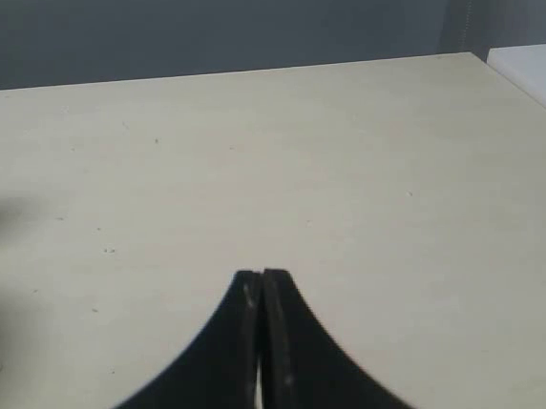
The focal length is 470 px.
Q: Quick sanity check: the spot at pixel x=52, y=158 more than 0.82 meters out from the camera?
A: no
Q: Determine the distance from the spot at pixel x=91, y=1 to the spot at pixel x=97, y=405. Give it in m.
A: 0.723 meters or so.
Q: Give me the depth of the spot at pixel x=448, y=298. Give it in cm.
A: I'd estimate 33.5 centimeters.
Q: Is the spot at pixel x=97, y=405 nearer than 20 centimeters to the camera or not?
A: no
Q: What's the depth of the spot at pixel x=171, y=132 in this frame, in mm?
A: Maybe 536 millimeters.
